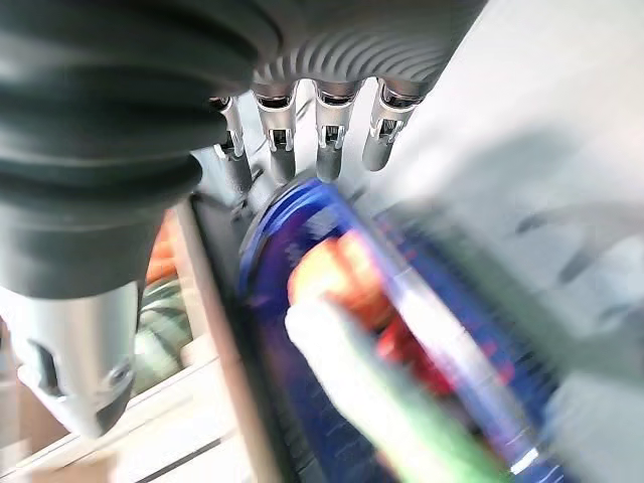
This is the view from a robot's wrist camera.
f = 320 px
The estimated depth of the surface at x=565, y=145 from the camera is 53.2 centimeters.
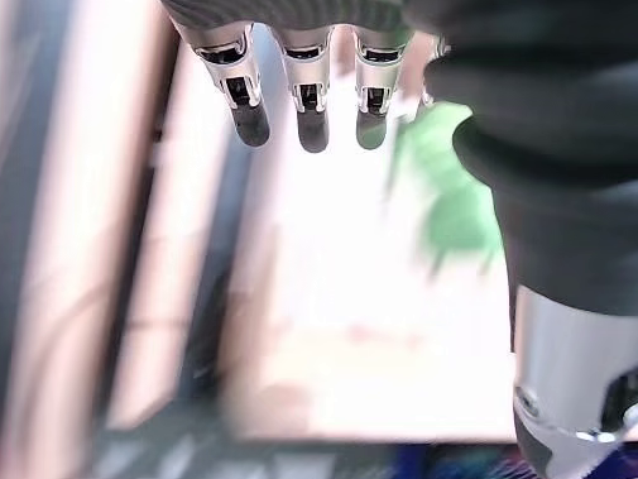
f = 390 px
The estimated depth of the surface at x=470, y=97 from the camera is 6.0 centimeters.
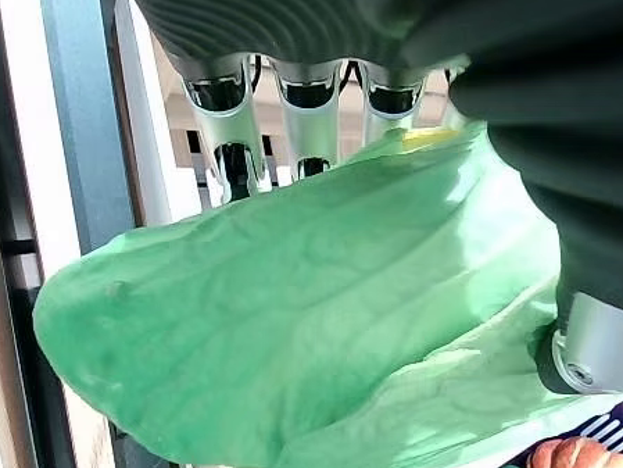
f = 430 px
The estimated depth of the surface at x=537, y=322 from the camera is 9.6 centimeters.
